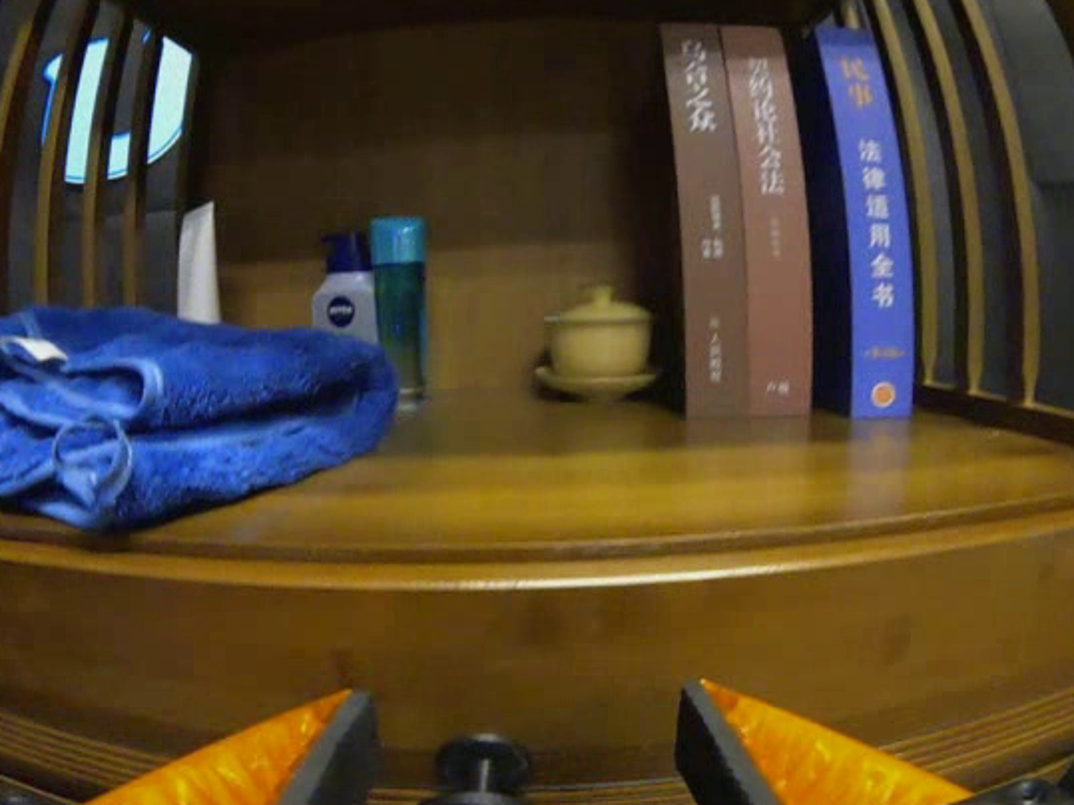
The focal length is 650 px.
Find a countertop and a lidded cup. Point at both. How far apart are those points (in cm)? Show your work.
Countertop: pixel (632, 475), depth ≈ 23.5 cm
Lidded cup: pixel (600, 341), depth ≈ 40.8 cm
Difference in the image plane ≈ 8.4 cm
Depth difference = 40.8 - 23.5 = 17.3 cm
Total distance = √(difference in the image plane² + depth difference²) = √(8.4² + 17.3²) = 19.2 cm
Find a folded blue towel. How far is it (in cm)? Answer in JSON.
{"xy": [154, 409], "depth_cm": 19.2}
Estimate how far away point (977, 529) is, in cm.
16.4
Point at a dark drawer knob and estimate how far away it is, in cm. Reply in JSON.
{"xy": [477, 804], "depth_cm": 13.4}
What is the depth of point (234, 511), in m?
0.201
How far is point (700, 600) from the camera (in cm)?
15.9
